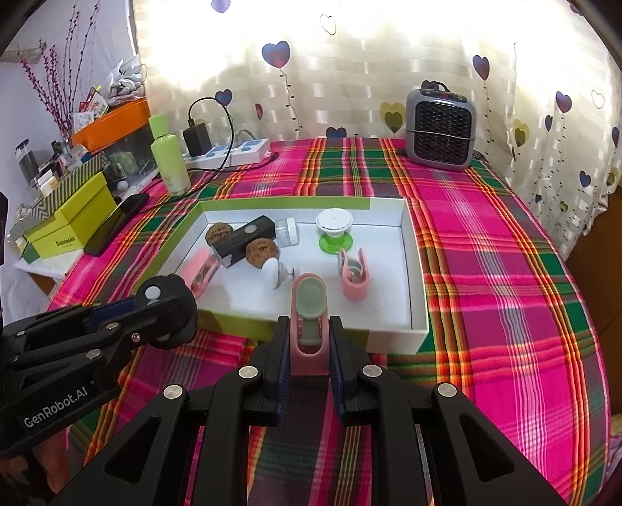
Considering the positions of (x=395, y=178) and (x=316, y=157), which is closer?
(x=395, y=178)

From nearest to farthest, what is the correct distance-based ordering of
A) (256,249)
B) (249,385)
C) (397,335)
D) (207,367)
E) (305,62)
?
1. (249,385)
2. (397,335)
3. (207,367)
4. (256,249)
5. (305,62)

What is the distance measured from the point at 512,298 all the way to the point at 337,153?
1.209 ft

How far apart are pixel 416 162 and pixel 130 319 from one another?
0.425 metres

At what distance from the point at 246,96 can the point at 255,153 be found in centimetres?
20.4

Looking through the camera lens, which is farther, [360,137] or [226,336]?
[360,137]

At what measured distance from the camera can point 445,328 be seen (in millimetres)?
164

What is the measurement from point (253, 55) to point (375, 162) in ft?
1.187

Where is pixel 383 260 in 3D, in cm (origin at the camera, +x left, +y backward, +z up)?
(-6.7, -22.1, -0.7)

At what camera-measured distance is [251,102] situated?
492 millimetres

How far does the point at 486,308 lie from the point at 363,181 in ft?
0.766

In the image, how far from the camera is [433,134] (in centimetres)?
31.9

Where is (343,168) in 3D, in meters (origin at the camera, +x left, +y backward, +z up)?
(-0.052, -0.376, 0.135)

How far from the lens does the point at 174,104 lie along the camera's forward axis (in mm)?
487

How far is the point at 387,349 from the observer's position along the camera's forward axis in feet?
0.501

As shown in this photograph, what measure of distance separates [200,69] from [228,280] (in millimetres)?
554

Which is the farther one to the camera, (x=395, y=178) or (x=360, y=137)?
(x=360, y=137)

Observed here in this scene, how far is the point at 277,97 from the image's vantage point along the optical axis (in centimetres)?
47.1

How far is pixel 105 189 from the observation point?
0.389m

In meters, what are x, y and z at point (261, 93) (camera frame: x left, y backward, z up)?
(0.110, -0.470, 0.365)

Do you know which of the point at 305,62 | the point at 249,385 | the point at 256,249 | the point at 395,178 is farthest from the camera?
the point at 305,62

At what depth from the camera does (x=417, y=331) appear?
13.2cm

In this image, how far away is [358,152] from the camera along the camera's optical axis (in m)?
0.422
